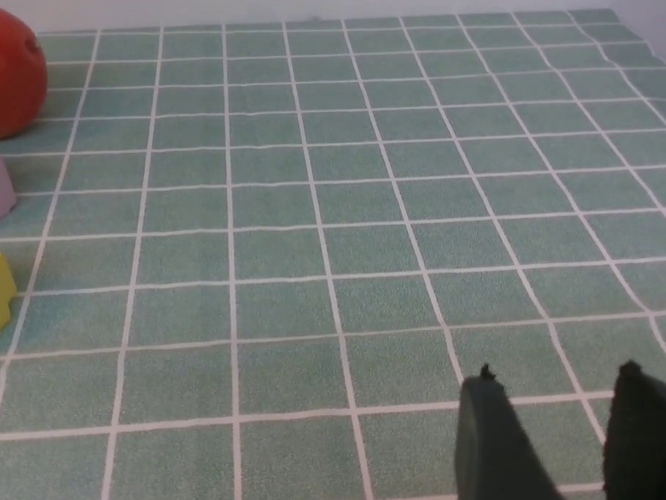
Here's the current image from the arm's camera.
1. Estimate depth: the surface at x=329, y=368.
28.3 centimeters
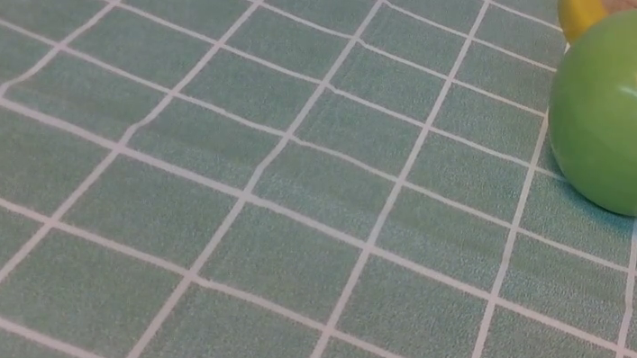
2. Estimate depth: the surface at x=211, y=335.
24.7 centimeters
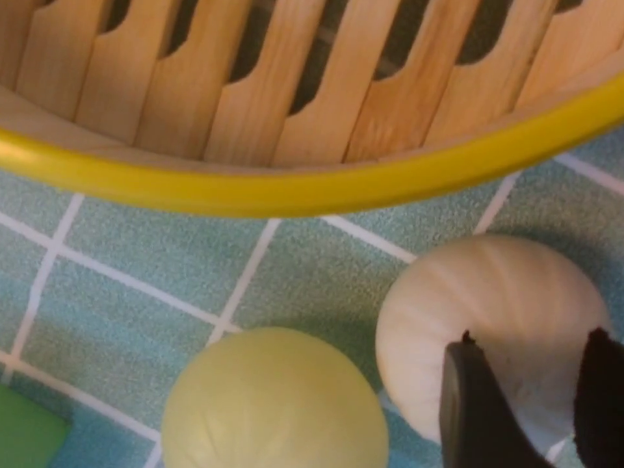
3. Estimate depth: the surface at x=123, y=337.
16.1 centimeters
